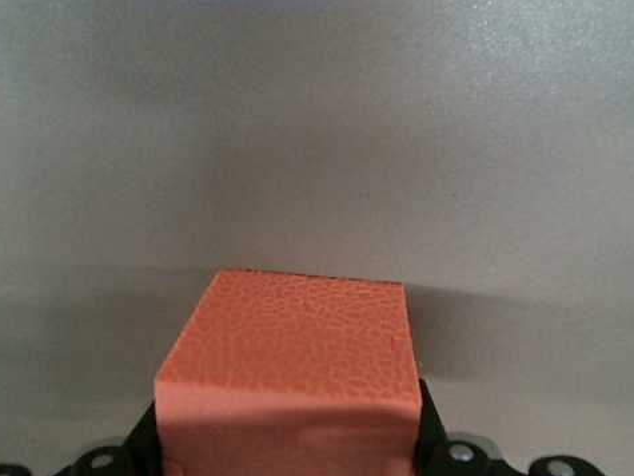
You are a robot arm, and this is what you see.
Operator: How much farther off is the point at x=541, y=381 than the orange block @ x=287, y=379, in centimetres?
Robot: 5.0 cm
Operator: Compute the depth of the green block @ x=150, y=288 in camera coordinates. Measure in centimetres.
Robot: green block not found
